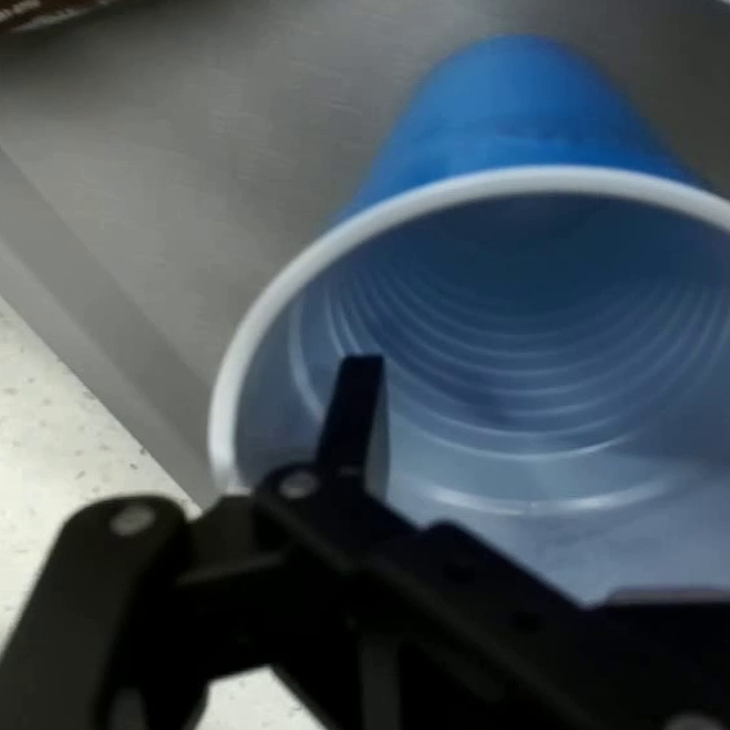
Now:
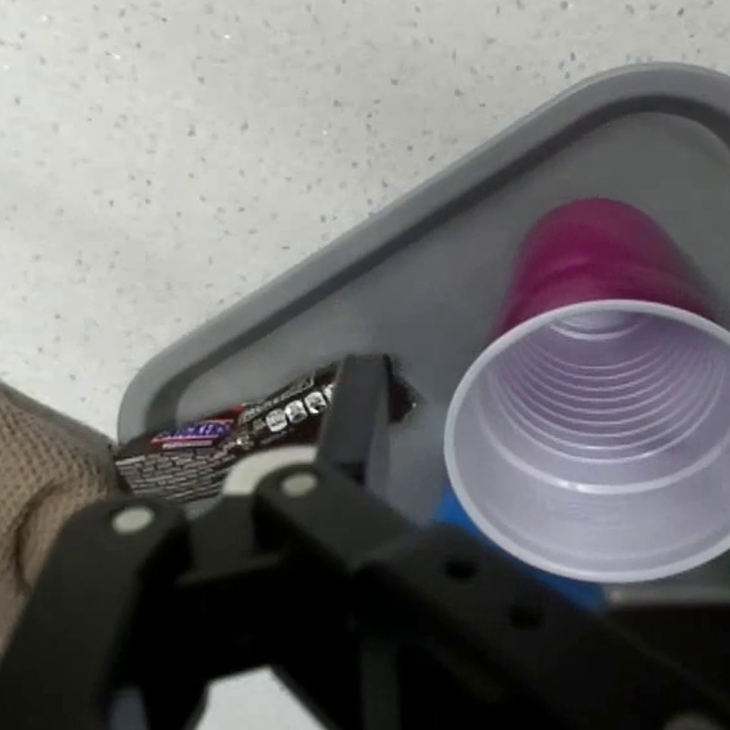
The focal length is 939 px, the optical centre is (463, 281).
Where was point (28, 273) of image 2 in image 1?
out of view
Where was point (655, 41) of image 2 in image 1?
out of view
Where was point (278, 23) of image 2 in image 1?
out of view
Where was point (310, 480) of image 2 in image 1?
on the gripper
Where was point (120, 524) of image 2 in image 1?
on the gripper
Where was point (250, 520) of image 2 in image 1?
on the gripper
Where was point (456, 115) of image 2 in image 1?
out of view
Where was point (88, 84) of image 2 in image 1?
out of view
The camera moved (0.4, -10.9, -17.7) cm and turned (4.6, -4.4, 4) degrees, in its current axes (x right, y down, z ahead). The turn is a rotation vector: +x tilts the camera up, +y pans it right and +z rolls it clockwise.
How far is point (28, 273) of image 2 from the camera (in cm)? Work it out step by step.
Match in image 1: out of view, so can't triangulate
Depth: about 38.4 cm
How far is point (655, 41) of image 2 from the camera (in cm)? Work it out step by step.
Match in image 1: out of view, so can't triangulate
Depth: about 32.4 cm
